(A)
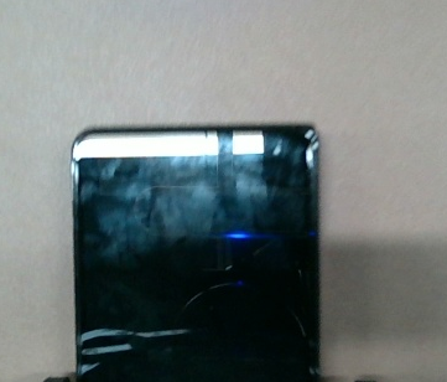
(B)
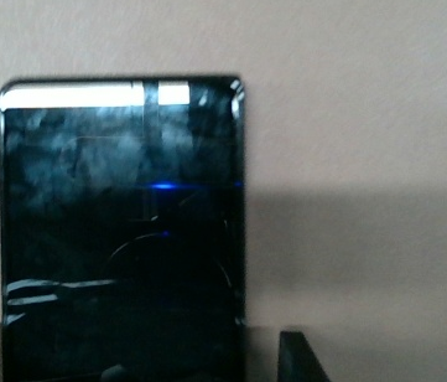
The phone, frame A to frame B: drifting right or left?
left
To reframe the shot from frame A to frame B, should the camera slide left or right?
right
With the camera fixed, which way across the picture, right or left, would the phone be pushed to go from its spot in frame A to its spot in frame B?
left
